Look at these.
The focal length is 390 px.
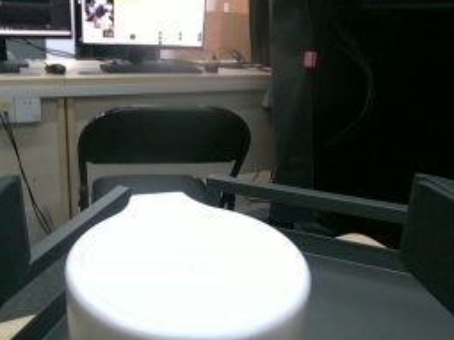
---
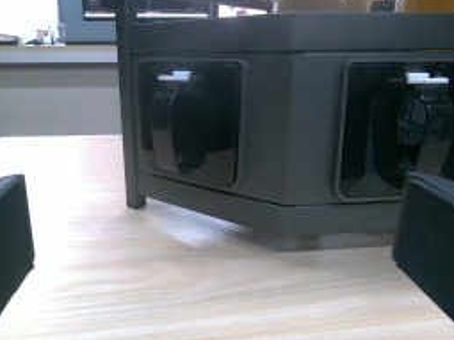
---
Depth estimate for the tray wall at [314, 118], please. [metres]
0.26 m.
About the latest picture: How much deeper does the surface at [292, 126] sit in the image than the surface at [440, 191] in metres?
0.16 m.
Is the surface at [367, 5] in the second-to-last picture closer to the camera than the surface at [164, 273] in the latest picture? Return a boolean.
False
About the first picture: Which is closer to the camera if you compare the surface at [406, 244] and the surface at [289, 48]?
The surface at [406, 244].
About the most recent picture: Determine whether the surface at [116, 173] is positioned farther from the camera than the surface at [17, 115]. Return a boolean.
False
